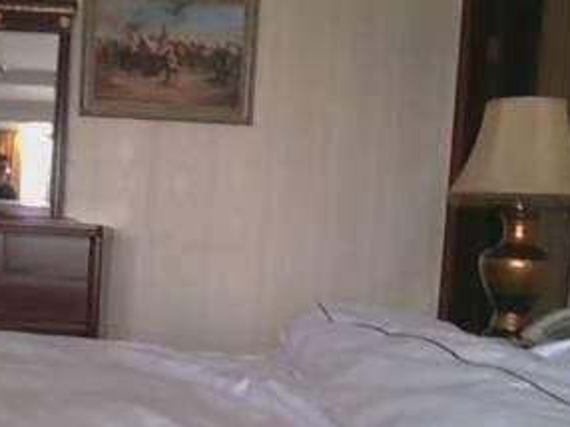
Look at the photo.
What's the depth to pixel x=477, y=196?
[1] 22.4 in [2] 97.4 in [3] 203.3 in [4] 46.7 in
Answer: 2
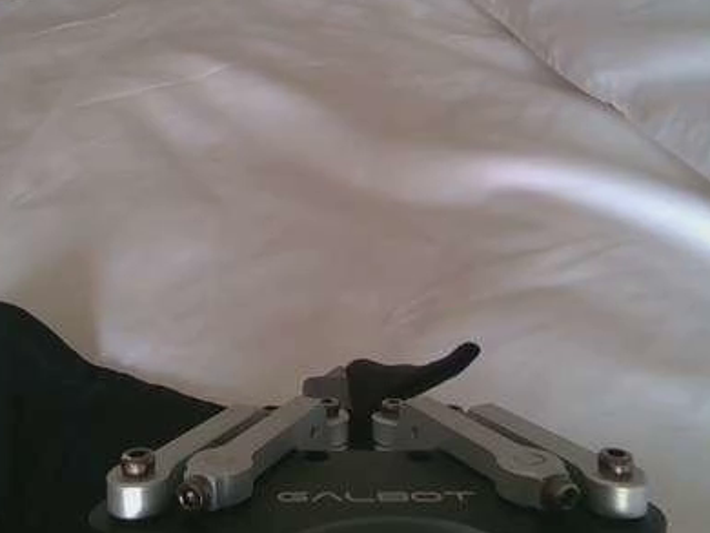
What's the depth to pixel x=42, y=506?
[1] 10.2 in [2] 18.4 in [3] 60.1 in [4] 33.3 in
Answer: 1
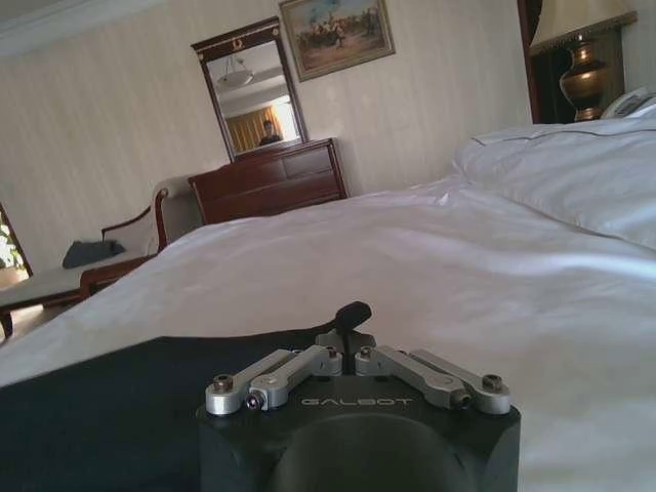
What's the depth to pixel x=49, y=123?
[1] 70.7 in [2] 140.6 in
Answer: 2
